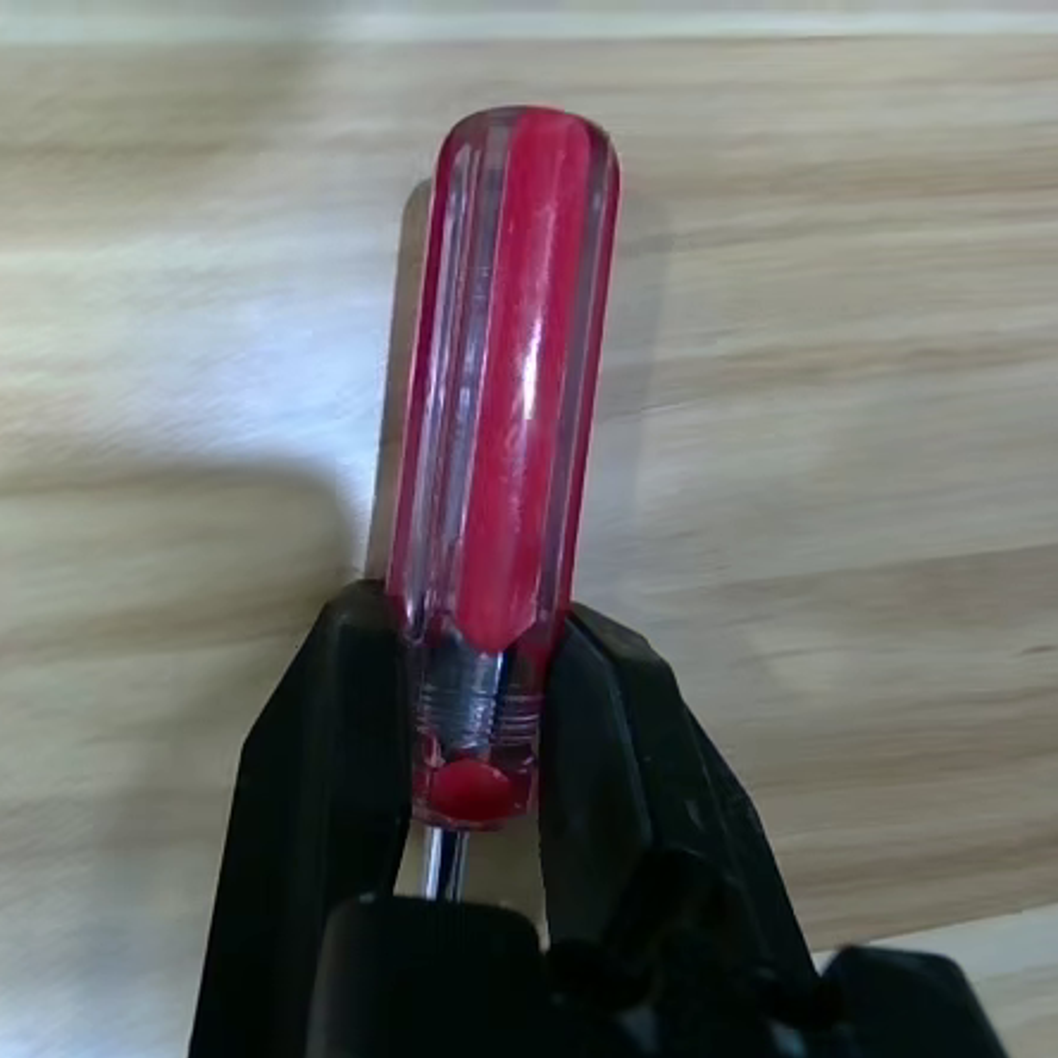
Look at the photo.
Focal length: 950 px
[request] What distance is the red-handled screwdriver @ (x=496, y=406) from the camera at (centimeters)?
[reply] 10.1
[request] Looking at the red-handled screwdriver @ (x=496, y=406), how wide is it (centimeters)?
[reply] 2.0
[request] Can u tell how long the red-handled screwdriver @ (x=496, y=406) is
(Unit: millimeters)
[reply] 80
